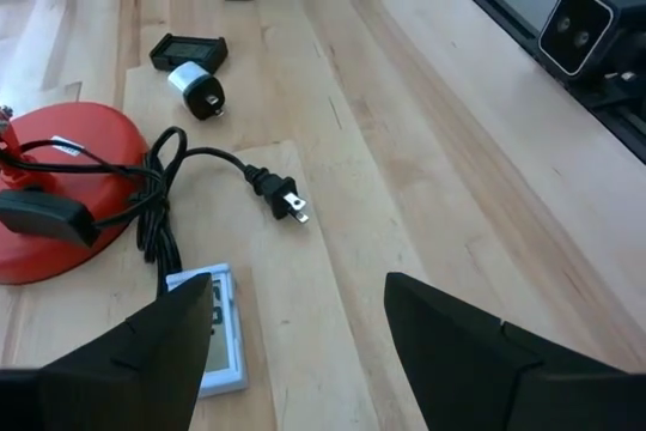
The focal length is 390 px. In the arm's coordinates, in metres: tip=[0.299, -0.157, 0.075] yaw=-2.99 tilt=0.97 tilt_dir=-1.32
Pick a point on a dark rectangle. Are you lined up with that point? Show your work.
Dark rectangle: pixel (189, 52)
Where the gripper would land if lowered straight down: (315, 370)
Error right in the image: about -0.090 m
Error up in the image: about 0.265 m
Image right, in the arm's axes = (cos(yaw), sin(yaw)) = (cos(-2.99), sin(-2.99)) = (-0.989, -0.151)
Image up, in the arm's axes = (-sin(yaw), cos(yaw)) = (0.151, -0.989)
Move = error right * image right + error up * image up = -0.090 * (-0.989, -0.151) + 0.265 * (0.151, -0.989) = (0.129, -0.248) m
New position = tip + move = (0.299, -0.157) + (0.129, -0.248) = (0.428, -0.405) m
Length of the move = sqrt(0.129^2 + (-0.248)^2) = 0.280 m
Lined up (within 0.02 m)? 0.280 >= 0.02, so no
